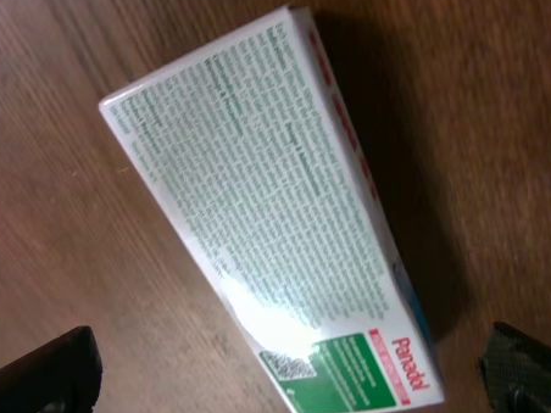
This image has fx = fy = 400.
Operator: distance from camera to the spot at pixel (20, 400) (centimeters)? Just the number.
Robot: 7.1
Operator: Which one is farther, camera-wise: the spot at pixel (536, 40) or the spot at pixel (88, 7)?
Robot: spot at pixel (88, 7)
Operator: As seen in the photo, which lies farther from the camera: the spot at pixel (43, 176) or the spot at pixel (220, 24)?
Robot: spot at pixel (43, 176)
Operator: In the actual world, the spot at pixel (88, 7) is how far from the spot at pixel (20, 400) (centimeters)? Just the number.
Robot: 10.2
